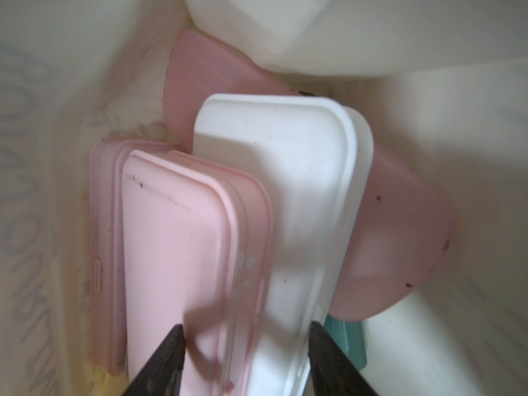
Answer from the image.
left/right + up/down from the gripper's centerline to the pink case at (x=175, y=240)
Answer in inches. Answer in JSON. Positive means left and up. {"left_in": 1.1, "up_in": 1.4}
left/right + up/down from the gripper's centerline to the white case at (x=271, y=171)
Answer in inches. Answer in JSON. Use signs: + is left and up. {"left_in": -0.5, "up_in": 2.4}
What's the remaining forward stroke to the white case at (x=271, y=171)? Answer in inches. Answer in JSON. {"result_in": 0.8}
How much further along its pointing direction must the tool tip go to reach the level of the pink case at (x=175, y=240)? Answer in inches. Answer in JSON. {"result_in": 0.4}
